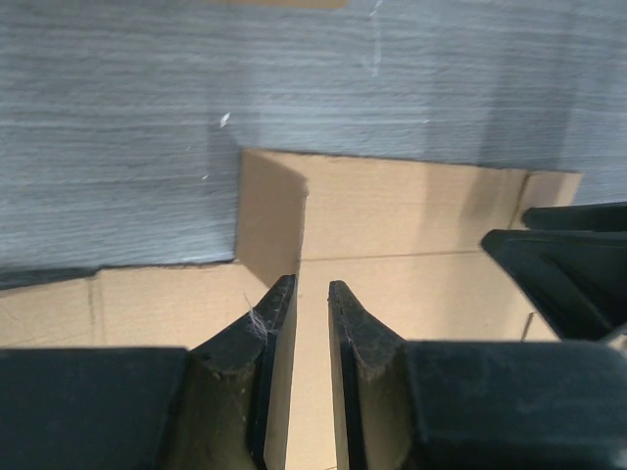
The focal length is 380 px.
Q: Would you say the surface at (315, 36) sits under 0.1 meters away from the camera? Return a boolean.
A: false
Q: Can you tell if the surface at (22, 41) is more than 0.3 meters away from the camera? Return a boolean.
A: false
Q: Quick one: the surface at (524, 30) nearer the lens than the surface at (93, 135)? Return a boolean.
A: false
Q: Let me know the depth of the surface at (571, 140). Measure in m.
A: about 0.266 meters
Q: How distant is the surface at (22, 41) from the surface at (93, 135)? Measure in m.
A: about 0.038 meters
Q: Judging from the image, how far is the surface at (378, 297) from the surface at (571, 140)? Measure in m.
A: about 0.175 meters
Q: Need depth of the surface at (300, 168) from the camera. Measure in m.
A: about 0.196 meters
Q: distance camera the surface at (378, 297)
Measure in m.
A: about 0.250 meters
